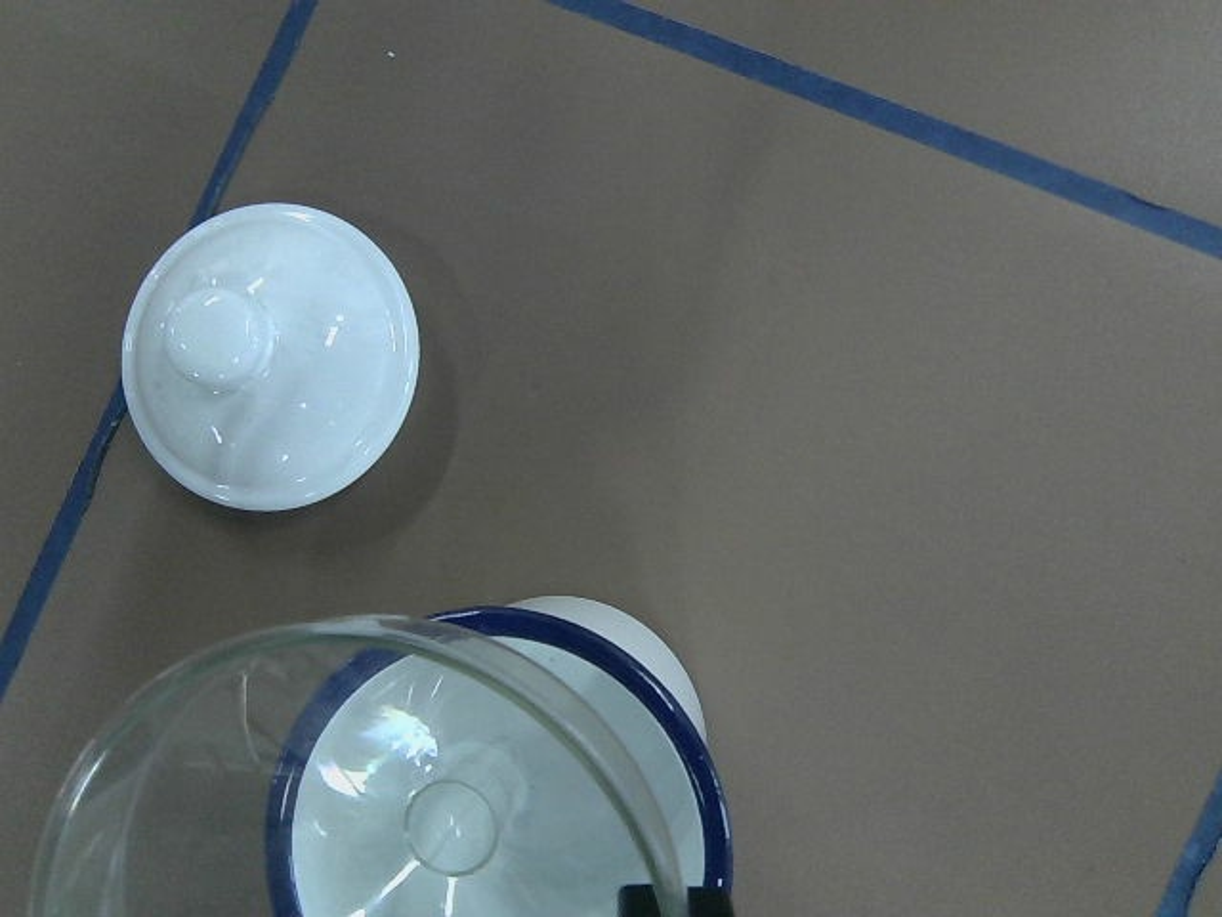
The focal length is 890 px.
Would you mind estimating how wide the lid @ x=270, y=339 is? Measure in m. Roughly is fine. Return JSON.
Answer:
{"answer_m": 0.10}
